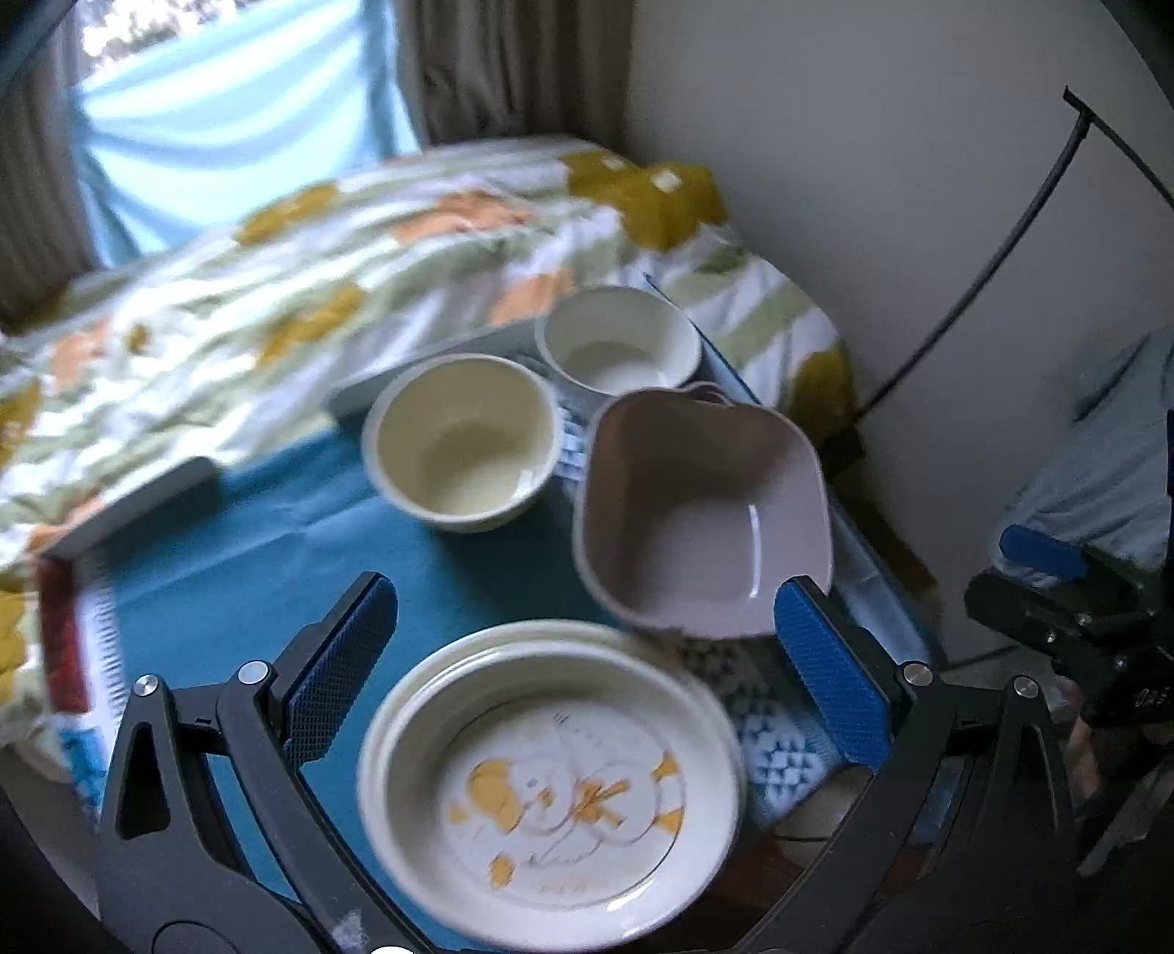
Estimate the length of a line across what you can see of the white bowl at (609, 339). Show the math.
Real size ≈ 10.9 cm
Opposite edges: (549, 365), (687, 319)
Size in the image = sqrt((687 - 549)^2 + (365 - 319)^2) = 145 px
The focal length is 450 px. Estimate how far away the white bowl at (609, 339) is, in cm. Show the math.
Depth = focal length * real size / size in the image = 450 * 10.9 / 145 = 33.8 cm
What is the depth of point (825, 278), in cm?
82.4
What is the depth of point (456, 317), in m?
0.614
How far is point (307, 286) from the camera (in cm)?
63.9
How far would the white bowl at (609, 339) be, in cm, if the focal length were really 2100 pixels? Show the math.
Depth = focal length * real size / size in the image = 2100 * 10.9 / 145 = 157.9 cm
